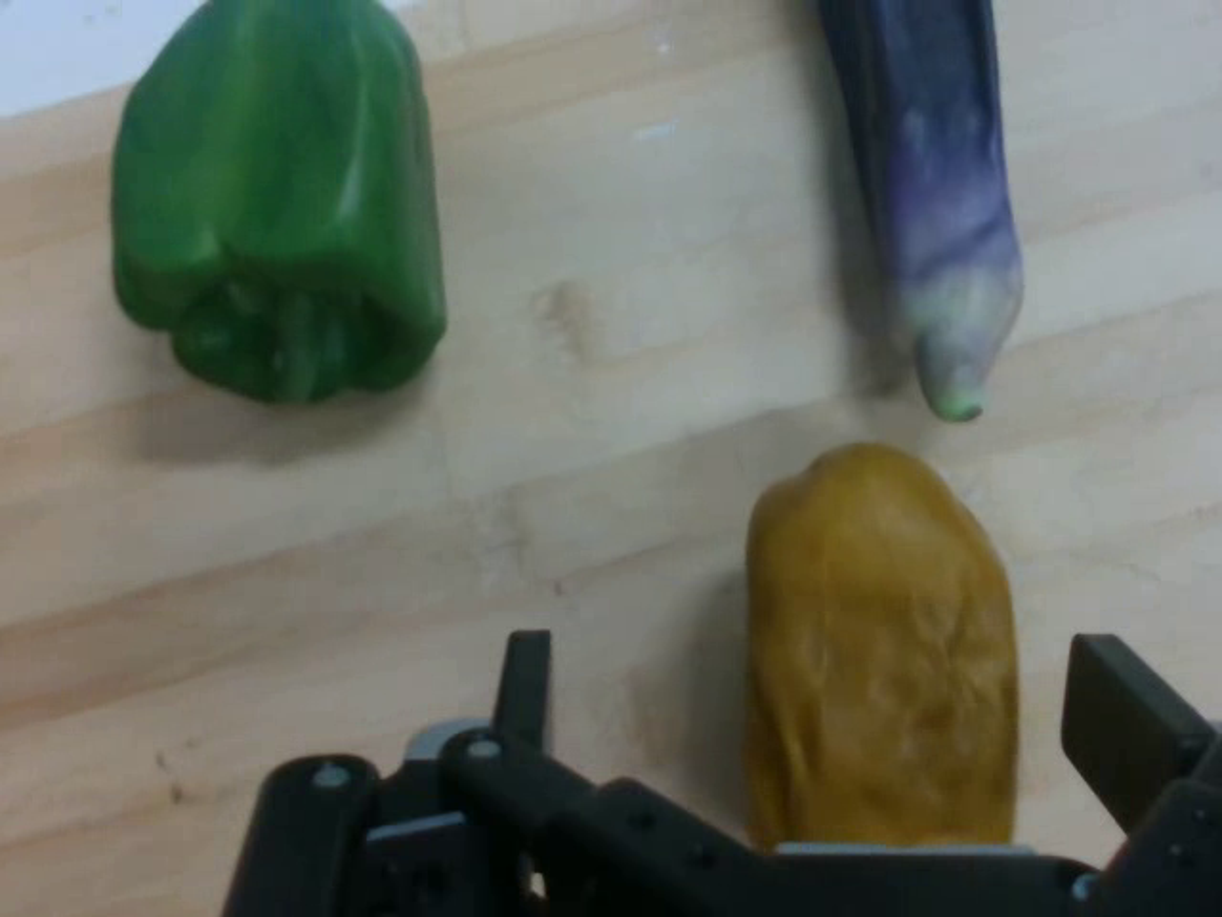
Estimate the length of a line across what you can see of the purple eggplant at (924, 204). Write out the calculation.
True span ~ 3.0 cm
Opposite edges: (870, 215), (1006, 188)
Span in pixels = sqrt((1006 - 870)**2 + (215 - 188)**2) = 139 px
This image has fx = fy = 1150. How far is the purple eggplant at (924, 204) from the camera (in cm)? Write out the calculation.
Distance = focal length * true span / span in pixels = 1150 * 3.0 / 139 = 24.8 cm
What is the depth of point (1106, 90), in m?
0.29
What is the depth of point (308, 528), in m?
0.27
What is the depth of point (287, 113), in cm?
23.6
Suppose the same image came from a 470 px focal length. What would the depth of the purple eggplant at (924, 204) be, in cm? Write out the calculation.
Distance = focal length * true span / span in pixels = 470 * 3.0 / 139 = 10.1 cm
